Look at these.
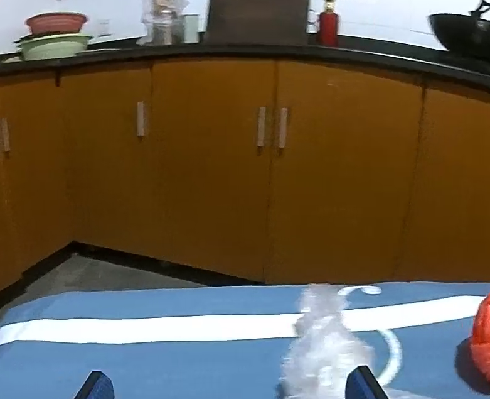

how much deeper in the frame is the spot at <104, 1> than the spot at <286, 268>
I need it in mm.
527 millimeters
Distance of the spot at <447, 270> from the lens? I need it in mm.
976 millimeters
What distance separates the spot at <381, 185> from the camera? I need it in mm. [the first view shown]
979 millimeters
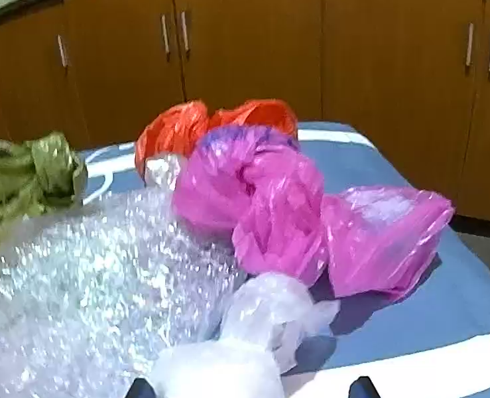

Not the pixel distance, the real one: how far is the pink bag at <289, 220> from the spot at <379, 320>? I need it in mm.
65 millimeters
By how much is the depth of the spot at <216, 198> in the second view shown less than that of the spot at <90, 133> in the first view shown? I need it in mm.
1029 millimeters
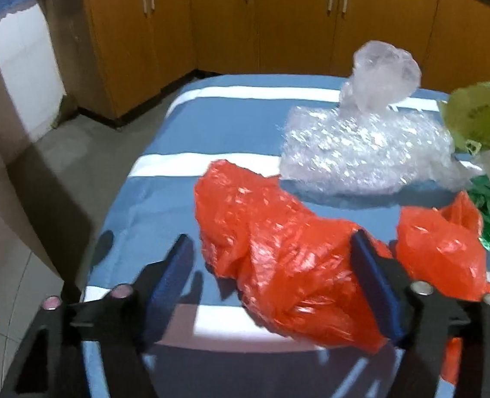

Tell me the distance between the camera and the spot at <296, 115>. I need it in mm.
191 millimeters
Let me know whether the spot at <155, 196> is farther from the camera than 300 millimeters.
nope
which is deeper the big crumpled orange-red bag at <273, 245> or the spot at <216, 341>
the spot at <216, 341>
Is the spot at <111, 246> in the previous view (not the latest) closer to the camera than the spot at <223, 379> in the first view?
yep
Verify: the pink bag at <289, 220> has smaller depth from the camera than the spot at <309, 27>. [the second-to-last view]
yep
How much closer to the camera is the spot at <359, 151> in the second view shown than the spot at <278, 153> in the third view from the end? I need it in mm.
697 millimeters
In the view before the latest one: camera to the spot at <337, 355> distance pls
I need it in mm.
166 millimeters
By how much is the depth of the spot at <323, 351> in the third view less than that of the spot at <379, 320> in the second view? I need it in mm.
56 millimeters
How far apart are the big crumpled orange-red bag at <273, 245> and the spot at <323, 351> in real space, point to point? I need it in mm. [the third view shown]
74 millimeters
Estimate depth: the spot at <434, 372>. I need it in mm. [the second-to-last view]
151 millimeters
